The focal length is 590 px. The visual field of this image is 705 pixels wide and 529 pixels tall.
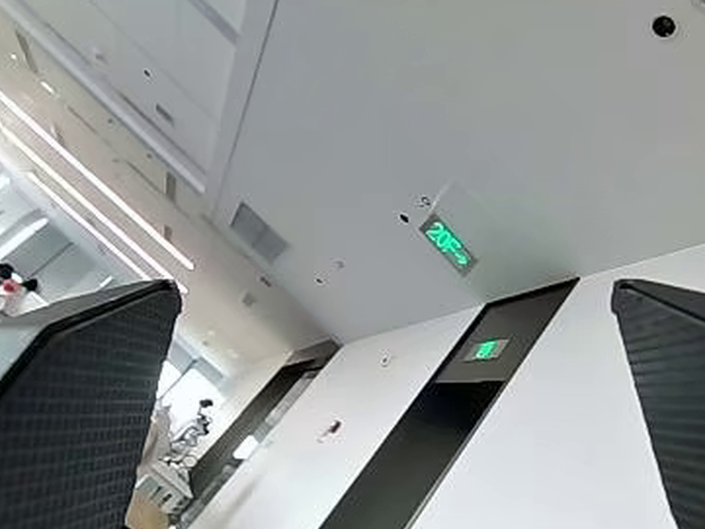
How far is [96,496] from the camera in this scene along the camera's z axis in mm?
80

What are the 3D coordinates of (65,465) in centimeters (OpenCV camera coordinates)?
(-3.4, 2.4, 7.4)

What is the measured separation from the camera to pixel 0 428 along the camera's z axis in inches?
2.54

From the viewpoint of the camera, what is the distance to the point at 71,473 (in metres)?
0.07

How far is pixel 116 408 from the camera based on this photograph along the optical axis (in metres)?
0.09

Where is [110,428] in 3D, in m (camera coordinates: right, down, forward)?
(-0.033, 0.022, 0.084)

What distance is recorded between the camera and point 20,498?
67 millimetres

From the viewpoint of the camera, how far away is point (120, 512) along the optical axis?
86mm

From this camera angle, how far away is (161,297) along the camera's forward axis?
0.328ft

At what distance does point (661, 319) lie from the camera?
8.3 centimetres

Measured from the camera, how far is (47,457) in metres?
0.07
